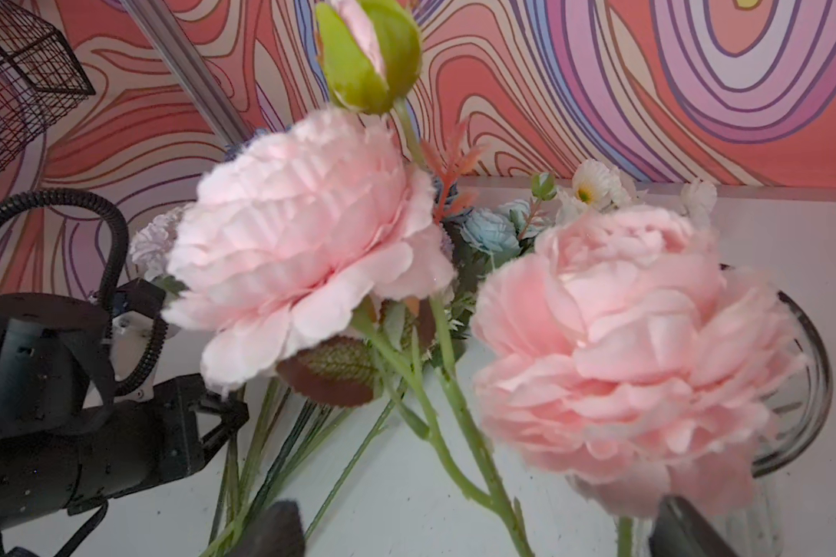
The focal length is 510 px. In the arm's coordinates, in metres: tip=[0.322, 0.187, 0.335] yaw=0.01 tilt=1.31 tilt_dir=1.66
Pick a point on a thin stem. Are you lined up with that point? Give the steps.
Thin stem: at (371, 439)
Spot straight below the gripper: below the image
Error right in the image ≈ -0.193 m
Error up in the image ≈ 0.199 m
Image right, in the arm's axes = (cos(yaw), sin(yaw)) = (cos(0.01), sin(0.01)) = (1.000, 0.010)
Image up, in the arm's axes = (-sin(yaw), cos(yaw)) = (-0.010, 1.000)
Move = error right × image right + error up × image up = -0.193 × (1.000, 0.010) + 0.199 × (-0.010, 1.000) = (-0.195, 0.197) m
Target = tip + move = (0.322, 0.187) + (-0.195, 0.197) = (0.127, 0.384) m
Distance to move = √((-0.195)² + 0.197²) = 0.277 m
Lined up (within 0.02 m)? 0.277 ≥ 0.02, so no
